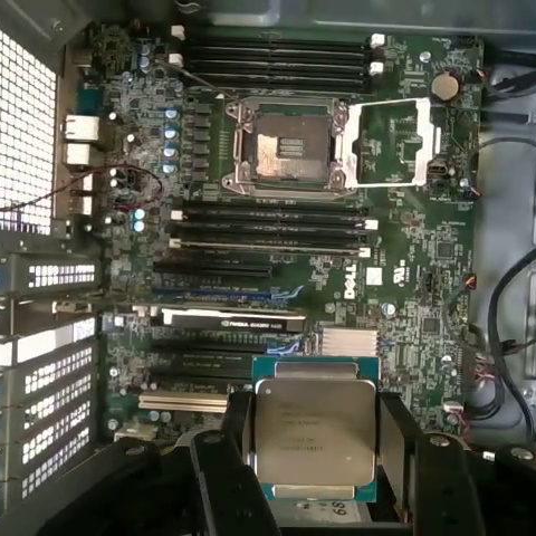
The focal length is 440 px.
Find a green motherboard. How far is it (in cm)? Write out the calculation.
Position in the image: (306, 212)
Edge pixels: (104, 232), (471, 235)
Span in pixels = sqrt((471 - 104)^2 + (235 - 232)^2) = 367 px
Actual span ≈ 28.4 cm
Depth = focal length * actual span / span in pixels = 440 * 28.4 / 367 = 34.0 cm
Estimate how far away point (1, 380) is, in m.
0.234
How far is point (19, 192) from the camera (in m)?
0.267
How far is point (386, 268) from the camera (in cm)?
34.1
